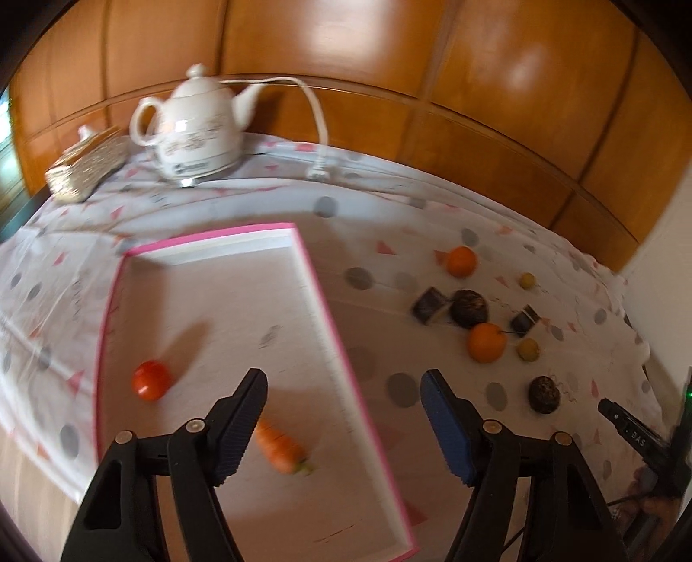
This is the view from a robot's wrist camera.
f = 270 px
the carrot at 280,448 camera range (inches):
5.6
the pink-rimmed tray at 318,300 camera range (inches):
8.2
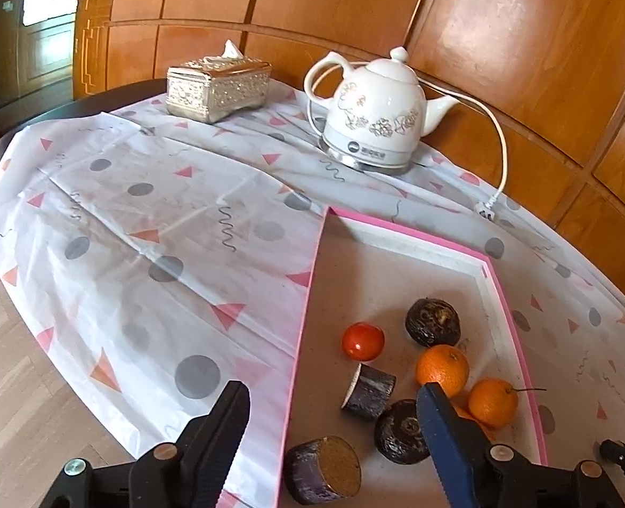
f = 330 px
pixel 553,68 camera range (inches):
14.4
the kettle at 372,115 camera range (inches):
16.9
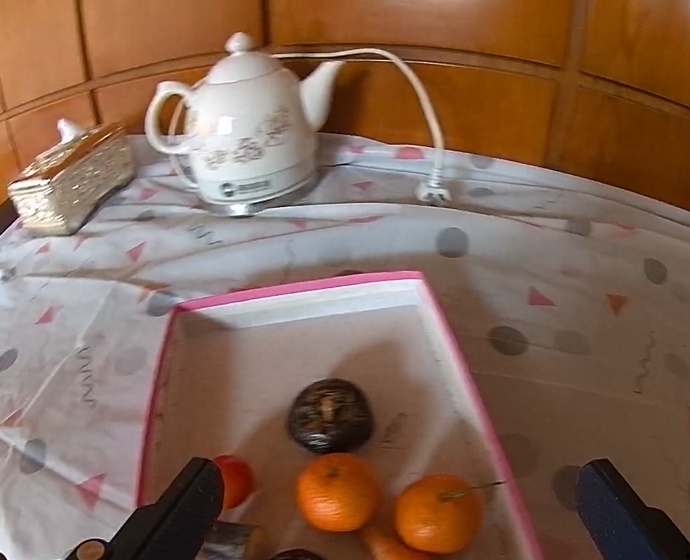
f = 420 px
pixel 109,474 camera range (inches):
8.6
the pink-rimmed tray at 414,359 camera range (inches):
10.9
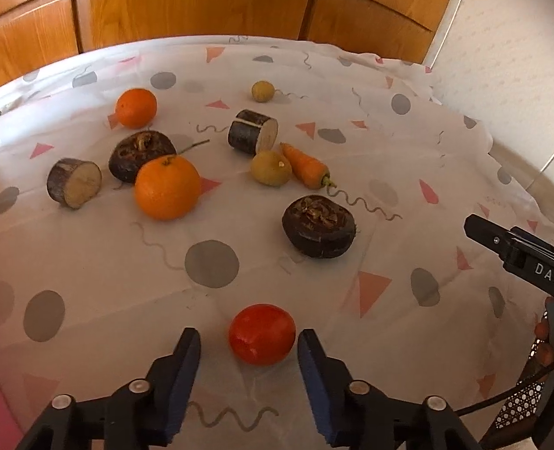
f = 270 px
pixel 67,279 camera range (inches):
4.5
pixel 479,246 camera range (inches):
8.8
